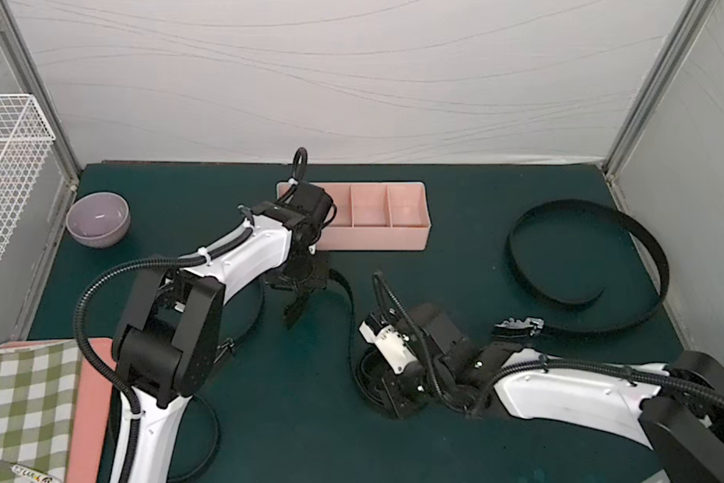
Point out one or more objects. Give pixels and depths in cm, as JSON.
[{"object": "black belt right side", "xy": [525, 326], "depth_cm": 95.6}, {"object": "purple bowl", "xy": [98, 218], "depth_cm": 110.2}, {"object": "green checked cloth", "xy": [26, 402], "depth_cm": 89.5}]
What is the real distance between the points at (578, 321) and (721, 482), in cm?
58.0
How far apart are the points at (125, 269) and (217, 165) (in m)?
0.72
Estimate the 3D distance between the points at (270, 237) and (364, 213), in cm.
47.4
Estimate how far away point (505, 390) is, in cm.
62.1
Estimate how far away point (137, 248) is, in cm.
114.1
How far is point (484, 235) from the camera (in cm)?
114.7
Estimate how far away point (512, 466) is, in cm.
84.2
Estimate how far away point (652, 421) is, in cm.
46.5
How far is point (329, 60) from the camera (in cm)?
107.2
